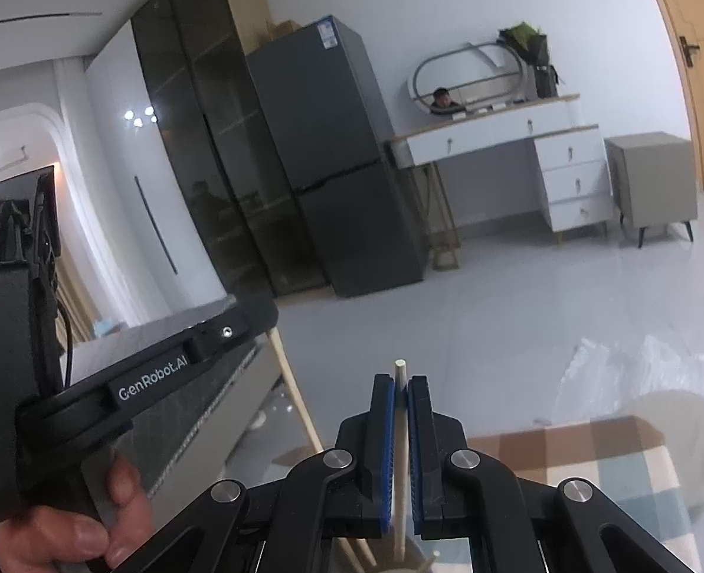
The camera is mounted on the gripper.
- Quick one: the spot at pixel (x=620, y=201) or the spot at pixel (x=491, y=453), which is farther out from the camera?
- The spot at pixel (x=620, y=201)
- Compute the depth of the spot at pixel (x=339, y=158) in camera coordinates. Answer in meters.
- 1.62 meters
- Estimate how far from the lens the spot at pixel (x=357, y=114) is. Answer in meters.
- 1.51 meters
